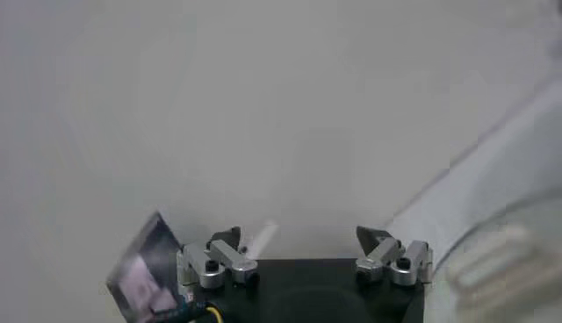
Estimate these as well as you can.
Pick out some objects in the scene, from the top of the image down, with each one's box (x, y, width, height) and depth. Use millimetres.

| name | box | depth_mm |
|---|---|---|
| clear plastic container | [424, 188, 138, 134] | 328 |
| dark photo card | [107, 212, 74, 111] | 828 |

